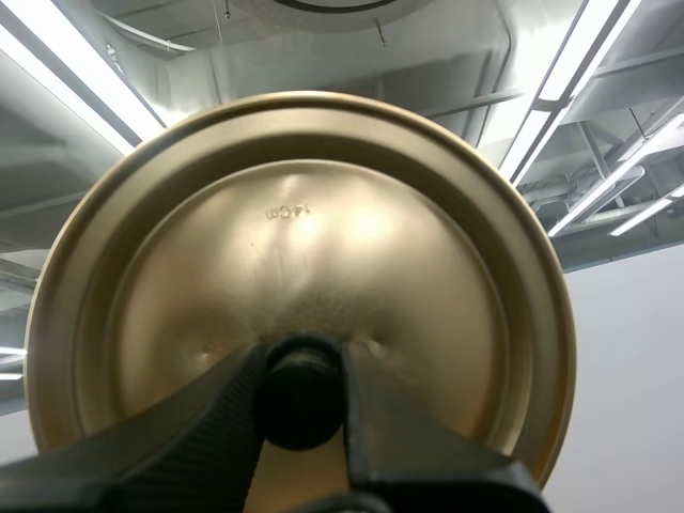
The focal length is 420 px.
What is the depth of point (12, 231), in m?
2.16
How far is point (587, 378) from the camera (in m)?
0.42
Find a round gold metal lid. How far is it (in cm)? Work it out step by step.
Position in the image: (174, 229)
Edges: (48, 262), (566, 296)
Size in the image = √((566 - 48)² + (296 - 262)²) = 519 px
True size ≈ 17.6 cm
Depth = focal length · true size / size in the image = 420 · 17.6 / 519 = 14.2 cm
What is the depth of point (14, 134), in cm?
160.5
